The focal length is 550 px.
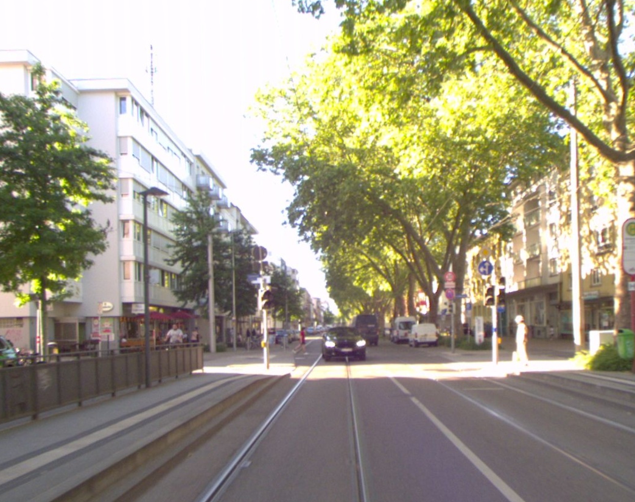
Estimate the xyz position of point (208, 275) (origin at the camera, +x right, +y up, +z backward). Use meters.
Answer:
(-7.20, -1.82, -37.61)

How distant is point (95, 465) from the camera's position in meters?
5.59

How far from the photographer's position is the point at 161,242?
42.2m

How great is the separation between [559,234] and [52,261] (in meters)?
41.6

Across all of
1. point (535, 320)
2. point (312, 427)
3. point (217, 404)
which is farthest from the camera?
point (535, 320)

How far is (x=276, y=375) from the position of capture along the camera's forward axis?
1840 centimetres

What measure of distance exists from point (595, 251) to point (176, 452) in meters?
40.7

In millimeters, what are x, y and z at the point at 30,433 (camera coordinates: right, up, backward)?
(-4077, -2623, -7795)

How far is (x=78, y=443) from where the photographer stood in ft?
22.4

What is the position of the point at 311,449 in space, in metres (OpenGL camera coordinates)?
(-0.07, -2.78, -7.43)

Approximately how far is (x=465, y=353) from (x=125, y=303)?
73.3 feet

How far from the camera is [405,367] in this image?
2227 cm

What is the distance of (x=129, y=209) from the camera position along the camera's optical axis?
37.2 m

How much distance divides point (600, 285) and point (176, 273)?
1284 inches

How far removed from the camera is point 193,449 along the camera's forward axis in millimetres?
7004

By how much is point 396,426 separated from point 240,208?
2647 inches

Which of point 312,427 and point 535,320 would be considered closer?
point 312,427

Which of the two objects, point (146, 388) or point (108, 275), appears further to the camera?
point (108, 275)

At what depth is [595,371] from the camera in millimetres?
14424

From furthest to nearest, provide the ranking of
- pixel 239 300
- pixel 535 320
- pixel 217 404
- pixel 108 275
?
pixel 535 320 > pixel 239 300 > pixel 108 275 > pixel 217 404

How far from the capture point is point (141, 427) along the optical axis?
781cm

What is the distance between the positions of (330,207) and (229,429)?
91.8ft

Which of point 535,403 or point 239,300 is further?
point 239,300
